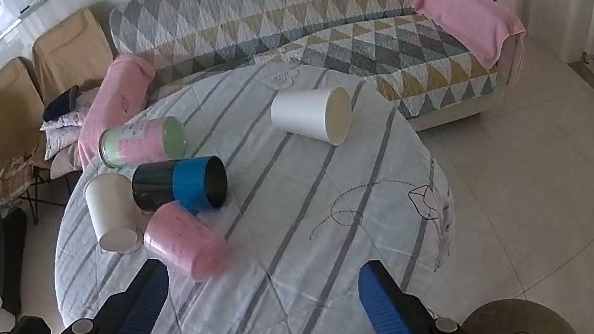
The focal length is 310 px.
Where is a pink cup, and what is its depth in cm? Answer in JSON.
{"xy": [177, 239], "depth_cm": 28.9}
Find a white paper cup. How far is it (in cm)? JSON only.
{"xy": [321, 115], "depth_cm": 33.5}
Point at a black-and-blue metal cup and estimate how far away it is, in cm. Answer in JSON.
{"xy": [196, 182], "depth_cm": 32.8}
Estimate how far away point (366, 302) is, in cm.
10.3
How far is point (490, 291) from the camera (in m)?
0.756
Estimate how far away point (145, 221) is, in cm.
38.6
